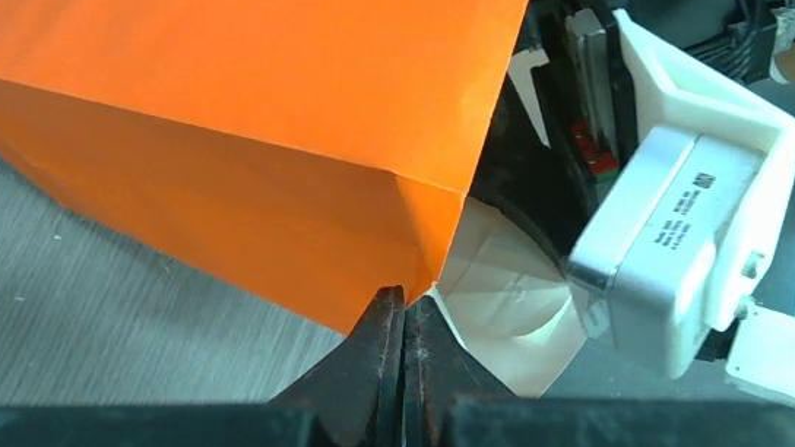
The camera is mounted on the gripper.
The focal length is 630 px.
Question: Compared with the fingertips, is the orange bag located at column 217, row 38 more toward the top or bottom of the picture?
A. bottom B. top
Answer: B

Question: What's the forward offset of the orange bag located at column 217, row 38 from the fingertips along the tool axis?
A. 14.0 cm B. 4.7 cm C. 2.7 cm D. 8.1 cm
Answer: B

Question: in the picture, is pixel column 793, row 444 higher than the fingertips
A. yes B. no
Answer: B

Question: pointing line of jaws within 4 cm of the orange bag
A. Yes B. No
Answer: B

